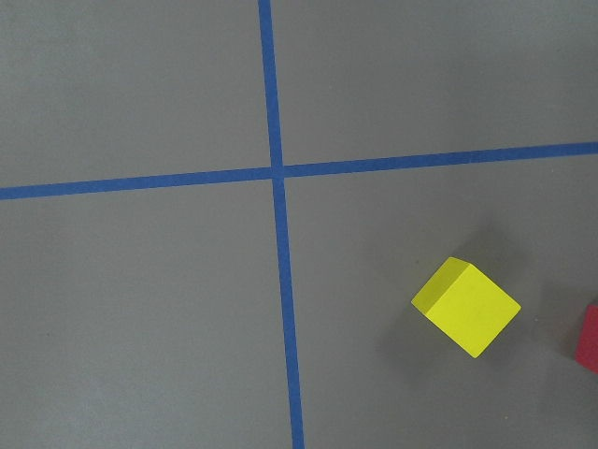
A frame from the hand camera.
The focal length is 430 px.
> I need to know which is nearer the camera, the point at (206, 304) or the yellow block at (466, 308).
yellow block at (466, 308)
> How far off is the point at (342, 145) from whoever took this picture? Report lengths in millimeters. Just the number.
362
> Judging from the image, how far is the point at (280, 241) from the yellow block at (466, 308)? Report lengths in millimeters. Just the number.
153
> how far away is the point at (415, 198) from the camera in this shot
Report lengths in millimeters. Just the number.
362
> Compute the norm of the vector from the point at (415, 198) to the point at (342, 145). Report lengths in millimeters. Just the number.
75
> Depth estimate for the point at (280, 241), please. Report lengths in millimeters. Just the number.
366
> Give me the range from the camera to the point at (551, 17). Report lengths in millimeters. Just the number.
353
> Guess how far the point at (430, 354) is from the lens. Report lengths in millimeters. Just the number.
367
